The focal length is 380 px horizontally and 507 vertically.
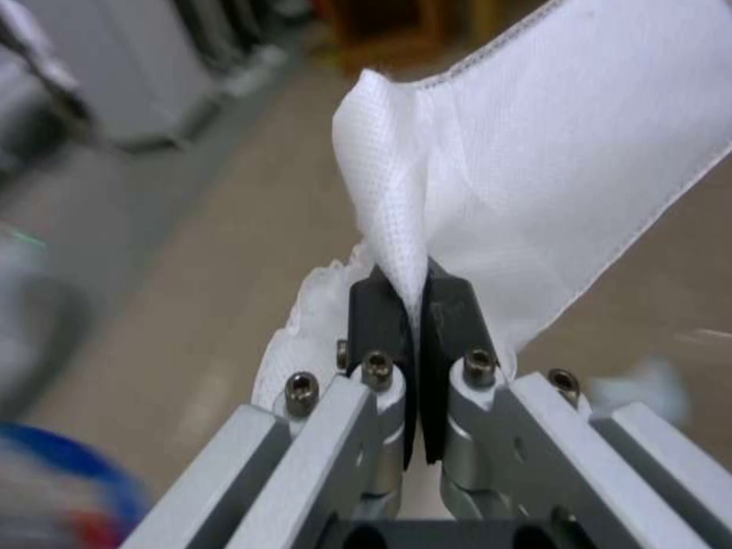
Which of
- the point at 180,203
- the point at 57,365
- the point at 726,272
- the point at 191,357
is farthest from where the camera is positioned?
the point at 180,203

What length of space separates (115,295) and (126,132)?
95.4 cm

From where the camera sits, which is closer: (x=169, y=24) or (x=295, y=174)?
(x=295, y=174)

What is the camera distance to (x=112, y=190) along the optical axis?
5.633ft

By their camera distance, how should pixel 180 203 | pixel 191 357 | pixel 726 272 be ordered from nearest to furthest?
pixel 726 272, pixel 191 357, pixel 180 203

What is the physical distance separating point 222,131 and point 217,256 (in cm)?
71.9

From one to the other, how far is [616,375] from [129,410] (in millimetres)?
983

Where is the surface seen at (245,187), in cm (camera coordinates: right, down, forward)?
(-41.4, -22.4, 130.0)

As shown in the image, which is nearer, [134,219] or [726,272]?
[726,272]

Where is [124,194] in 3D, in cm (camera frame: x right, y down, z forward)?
(-105.5, -26.1, 165.0)

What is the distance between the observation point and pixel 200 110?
186.5cm

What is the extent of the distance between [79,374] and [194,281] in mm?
343

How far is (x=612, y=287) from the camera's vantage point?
653mm

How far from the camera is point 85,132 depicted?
2468 mm

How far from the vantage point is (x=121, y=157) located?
1940 mm

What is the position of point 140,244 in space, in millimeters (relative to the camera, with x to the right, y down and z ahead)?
(-792, -79, 1330)

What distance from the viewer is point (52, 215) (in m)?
1.800

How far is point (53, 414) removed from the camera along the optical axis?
0.962 metres

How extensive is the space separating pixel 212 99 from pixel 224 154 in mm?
543

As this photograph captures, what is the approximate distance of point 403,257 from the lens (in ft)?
0.361

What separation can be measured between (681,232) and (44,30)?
2307 mm

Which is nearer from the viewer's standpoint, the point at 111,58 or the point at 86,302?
the point at 86,302

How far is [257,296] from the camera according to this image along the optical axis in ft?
3.129
